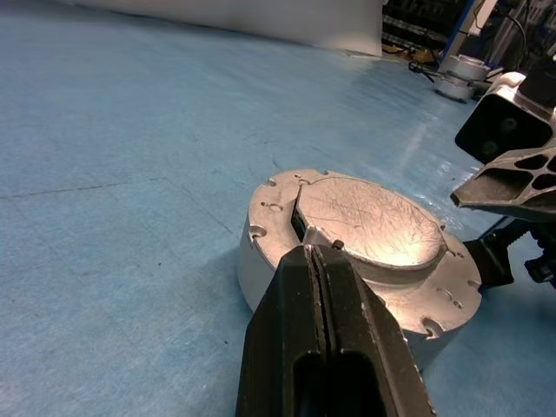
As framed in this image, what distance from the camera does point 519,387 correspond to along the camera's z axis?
0.146 meters

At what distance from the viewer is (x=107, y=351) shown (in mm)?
108

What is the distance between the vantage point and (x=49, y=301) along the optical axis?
0.116 m

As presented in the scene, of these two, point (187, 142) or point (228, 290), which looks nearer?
point (228, 290)

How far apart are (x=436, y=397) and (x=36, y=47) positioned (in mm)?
404

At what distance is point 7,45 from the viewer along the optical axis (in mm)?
294

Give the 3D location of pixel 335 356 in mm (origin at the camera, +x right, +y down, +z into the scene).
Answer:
(10, 25, 61)

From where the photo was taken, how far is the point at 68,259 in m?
0.132

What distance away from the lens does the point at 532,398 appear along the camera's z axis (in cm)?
14.3

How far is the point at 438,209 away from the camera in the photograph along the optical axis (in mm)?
273

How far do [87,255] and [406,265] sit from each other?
0.121m

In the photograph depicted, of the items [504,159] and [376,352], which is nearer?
[376,352]

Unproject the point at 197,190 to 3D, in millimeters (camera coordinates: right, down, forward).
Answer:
(-46, -13, 196)

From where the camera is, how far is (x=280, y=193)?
141 millimetres

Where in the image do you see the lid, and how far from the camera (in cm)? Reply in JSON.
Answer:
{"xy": [369, 217], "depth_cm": 13.6}

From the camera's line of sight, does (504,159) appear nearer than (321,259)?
No

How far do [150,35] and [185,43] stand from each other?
49mm

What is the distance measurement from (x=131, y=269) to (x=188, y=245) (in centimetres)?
2.8
